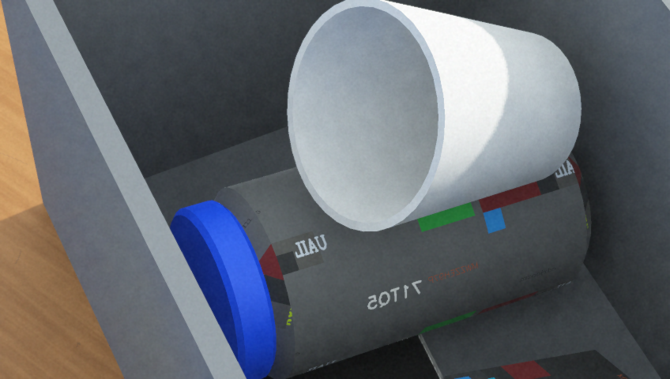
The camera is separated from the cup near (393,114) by 61 cm.
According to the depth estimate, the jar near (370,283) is 61 cm from the camera.
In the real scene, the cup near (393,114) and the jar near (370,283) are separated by 6 cm, point to point.
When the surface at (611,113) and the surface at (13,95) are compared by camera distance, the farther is the surface at (13,95).
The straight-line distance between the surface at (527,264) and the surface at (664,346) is 7 cm.
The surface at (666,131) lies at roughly 59 cm from the camera.
